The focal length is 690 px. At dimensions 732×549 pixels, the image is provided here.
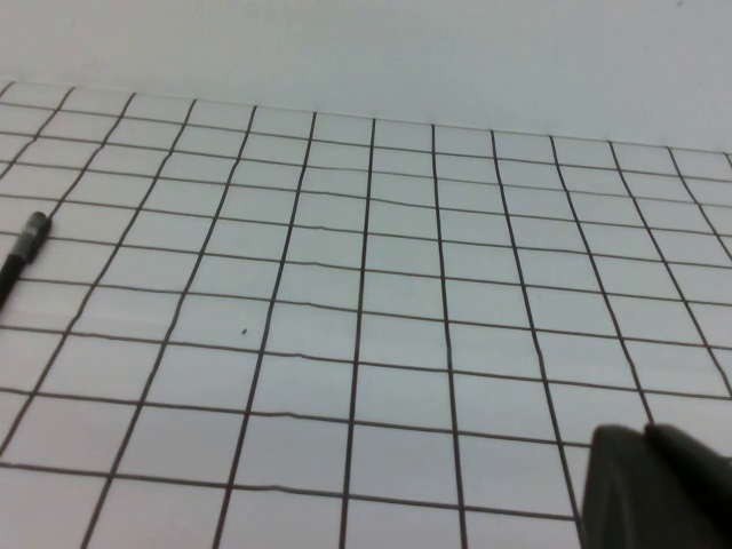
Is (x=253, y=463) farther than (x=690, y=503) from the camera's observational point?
Yes

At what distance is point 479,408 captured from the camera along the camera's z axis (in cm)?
38.5

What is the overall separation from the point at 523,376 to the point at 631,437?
306mm

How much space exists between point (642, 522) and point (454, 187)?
0.50 metres

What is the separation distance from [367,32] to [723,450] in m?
0.42

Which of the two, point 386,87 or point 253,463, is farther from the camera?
point 386,87

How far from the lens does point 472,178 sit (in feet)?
1.91

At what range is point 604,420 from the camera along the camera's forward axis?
389 millimetres

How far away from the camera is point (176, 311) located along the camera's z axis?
41.8 centimetres

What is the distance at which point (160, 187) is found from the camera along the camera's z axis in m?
0.52

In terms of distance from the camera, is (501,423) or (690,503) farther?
(501,423)

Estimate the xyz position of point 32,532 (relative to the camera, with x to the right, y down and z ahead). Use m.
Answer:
(-0.143, 0.105, 0.302)

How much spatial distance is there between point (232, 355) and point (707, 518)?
0.33 meters

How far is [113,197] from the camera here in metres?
0.51

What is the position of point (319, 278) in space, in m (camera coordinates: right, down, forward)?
(-0.029, -0.008, 0.456)

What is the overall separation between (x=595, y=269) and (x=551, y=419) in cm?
15.7

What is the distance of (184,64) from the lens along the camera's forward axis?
619 mm

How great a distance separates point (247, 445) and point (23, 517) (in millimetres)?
102

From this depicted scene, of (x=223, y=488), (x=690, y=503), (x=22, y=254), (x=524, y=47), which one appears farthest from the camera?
(x=524, y=47)

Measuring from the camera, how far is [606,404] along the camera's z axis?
1.308 feet

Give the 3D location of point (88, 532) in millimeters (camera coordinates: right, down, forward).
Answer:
(-120, 106, 305)

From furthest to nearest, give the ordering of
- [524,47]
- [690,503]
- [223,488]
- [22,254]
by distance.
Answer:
[524,47] > [22,254] > [223,488] > [690,503]

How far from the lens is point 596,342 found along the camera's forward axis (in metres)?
0.44
